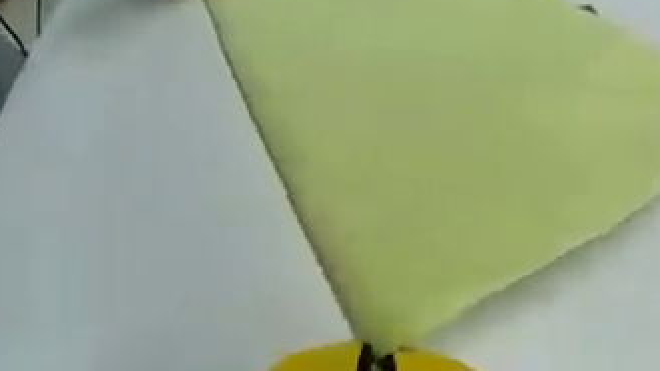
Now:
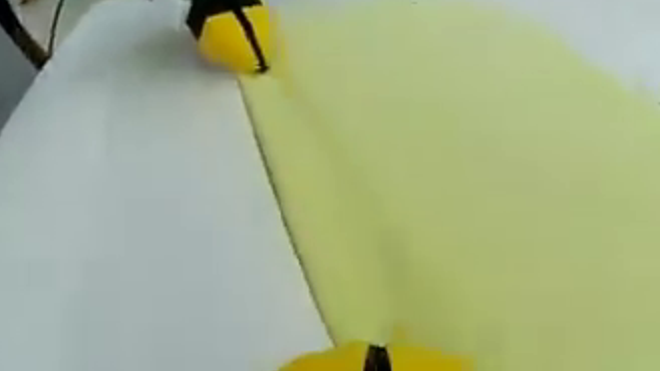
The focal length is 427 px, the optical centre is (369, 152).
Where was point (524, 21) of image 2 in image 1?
out of view
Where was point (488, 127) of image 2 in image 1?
[403, 36]
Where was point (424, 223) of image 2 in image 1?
[345, 109]
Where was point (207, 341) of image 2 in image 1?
[184, 214]
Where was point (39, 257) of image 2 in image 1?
[50, 191]
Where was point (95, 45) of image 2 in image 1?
[74, 25]
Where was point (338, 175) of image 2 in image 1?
[280, 86]
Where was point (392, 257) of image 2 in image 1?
[319, 135]
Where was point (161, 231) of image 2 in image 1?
[146, 148]
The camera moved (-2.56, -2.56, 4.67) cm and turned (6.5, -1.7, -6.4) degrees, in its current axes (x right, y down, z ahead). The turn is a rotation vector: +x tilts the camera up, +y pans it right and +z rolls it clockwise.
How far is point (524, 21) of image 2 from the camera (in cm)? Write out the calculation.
Same point in image 1: out of view, so can't triangulate
Depth ~ 32.2 cm
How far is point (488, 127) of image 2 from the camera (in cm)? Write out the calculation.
Same point in image 1: (403, 36)
Lens distortion: small
Without the rotation = (403, 36) rotated by (-6.5, 1.7, 6.4) degrees = (425, 91)
Disparity in x = 425 - 488 = -63 px
Pixels from centre = 425 - 369 = 56 px
Depth = (focal length * move right - pixels from centre * move ahead) / disparity = (427 * (-2.56) - 56 * 4.67) / (-63) = (-1093.12 - 261.52) / (-63) = -1354.64 / (-63) = 21.5 cm
